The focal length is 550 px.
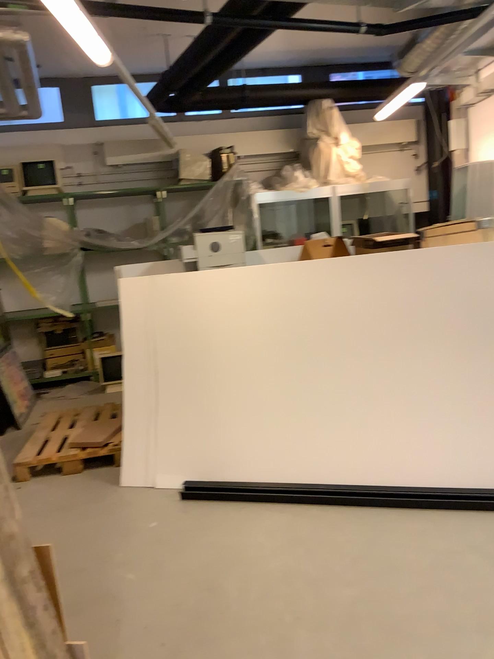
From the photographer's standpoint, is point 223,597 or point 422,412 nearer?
point 223,597

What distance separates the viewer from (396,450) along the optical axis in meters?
3.17

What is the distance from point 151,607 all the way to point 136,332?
1791mm

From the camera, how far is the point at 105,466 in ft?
13.0

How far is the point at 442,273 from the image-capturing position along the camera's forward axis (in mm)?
3043

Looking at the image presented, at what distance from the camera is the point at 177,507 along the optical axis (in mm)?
3227

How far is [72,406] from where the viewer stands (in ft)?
16.3

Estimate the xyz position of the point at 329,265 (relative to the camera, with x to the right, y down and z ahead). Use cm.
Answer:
(50, -34, 329)

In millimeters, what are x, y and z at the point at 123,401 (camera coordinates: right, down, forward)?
(-816, 529, 3645)

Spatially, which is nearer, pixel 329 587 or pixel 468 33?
pixel 329 587

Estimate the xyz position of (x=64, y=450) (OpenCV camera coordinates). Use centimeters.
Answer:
(-131, 93, 395)

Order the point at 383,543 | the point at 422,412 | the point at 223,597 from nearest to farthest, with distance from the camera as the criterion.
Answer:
the point at 223,597
the point at 383,543
the point at 422,412

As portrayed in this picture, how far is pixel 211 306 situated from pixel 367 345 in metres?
1.02

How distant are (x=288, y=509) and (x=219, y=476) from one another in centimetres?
57

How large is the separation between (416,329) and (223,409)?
1.29 metres

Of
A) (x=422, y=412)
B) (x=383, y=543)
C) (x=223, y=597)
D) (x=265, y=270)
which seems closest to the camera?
(x=223, y=597)

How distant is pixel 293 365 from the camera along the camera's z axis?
3.38 meters

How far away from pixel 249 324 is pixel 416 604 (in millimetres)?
1811

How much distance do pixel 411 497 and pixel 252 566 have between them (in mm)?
1009

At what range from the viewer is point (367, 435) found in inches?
127

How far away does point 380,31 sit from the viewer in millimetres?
4109

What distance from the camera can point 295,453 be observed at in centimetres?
335
